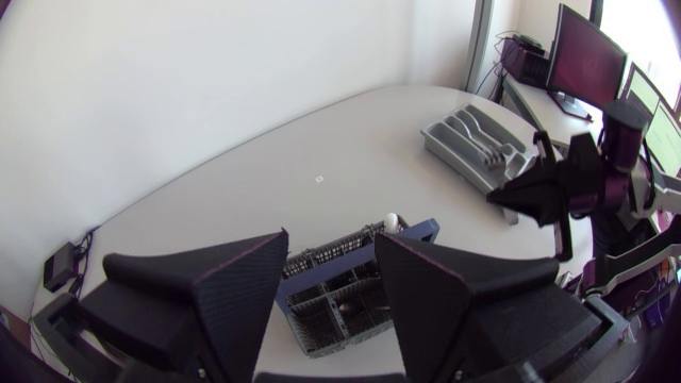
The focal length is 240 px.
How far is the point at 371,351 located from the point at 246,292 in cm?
39.3

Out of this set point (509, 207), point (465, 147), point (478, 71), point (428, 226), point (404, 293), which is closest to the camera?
point (404, 293)

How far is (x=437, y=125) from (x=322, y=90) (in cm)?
39.4

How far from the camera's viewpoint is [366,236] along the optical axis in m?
0.380

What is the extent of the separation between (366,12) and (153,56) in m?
0.656

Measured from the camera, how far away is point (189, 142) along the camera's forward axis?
0.616 metres

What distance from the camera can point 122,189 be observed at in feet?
1.768

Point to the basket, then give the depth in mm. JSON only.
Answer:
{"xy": [346, 303], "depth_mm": 353}

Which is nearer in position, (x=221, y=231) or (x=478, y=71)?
(x=221, y=231)

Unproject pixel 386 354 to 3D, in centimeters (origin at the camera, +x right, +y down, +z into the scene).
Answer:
(9.7, 31.3, 32.3)

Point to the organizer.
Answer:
(474, 138)

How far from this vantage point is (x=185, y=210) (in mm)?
560

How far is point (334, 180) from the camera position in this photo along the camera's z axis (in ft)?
1.962

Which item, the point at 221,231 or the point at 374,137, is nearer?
the point at 221,231

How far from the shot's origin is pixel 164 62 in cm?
44.2

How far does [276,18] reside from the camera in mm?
544

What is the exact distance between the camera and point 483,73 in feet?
3.910

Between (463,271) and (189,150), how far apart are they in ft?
2.437

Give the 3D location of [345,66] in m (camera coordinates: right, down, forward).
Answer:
(0.051, -0.369, 0.772)
